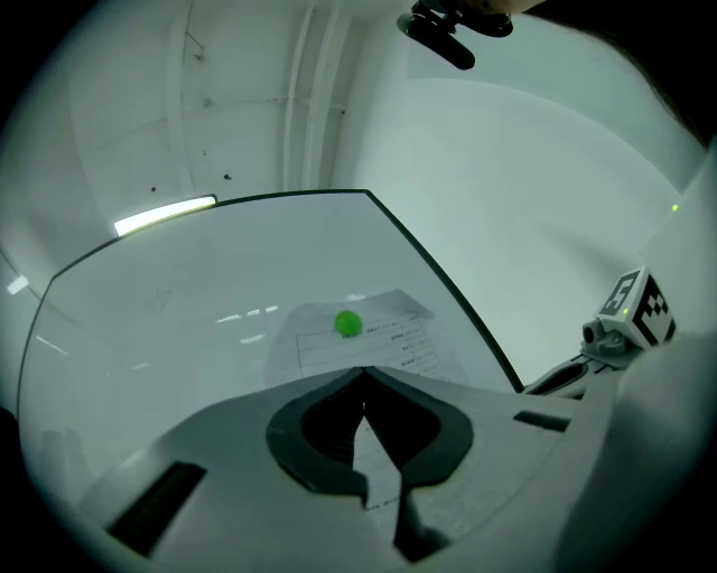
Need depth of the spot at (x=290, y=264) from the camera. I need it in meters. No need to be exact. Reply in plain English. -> Looking through the camera, the spot at (x=290, y=264) is about 0.24 meters away.
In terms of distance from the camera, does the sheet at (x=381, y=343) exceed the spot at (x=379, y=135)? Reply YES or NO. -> NO
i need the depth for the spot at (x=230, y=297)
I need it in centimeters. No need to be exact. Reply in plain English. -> The distance between the lens and the spot at (x=230, y=297) is 19 centimeters.
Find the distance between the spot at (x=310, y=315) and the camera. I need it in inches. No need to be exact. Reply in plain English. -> From the lens, the spot at (x=310, y=315) is about 8 inches away.
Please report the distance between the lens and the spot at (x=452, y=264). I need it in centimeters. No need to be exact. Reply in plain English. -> The range from the camera to the spot at (x=452, y=264) is 77 centimeters.
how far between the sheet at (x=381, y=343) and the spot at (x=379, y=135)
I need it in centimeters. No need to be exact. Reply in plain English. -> The direct distance between the sheet at (x=381, y=343) and the spot at (x=379, y=135) works out to 153 centimeters.
